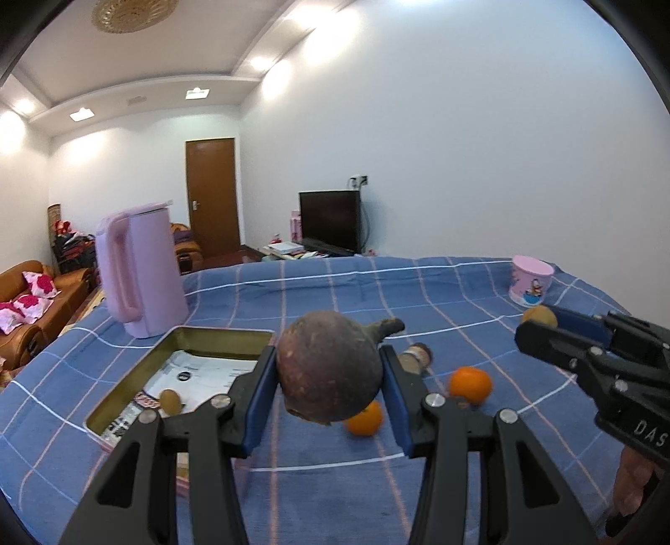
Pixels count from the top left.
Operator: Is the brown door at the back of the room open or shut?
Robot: Shut
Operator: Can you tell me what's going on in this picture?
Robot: A black and blue gripper holds a dark purple round fruit above a blue checked cloth with a pitcher, a tray, a pink cup and orange fruits on it, in a white-walled living room.
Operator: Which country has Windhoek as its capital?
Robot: Namibia
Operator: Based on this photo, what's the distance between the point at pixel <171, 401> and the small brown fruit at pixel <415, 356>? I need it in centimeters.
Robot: My estimate is 26.2 cm.
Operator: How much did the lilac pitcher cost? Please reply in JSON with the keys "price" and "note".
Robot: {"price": null, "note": "The photo doesn't show what the pitcher cost, so I can't tell."}
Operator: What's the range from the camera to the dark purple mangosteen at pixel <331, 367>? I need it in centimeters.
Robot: The camera is 8.8 cm from the dark purple mangosteen at pixel <331, 367>.
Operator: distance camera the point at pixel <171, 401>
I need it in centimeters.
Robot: Depth: 20.2 cm.
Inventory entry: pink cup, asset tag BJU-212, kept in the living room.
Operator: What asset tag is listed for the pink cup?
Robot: BJU-212
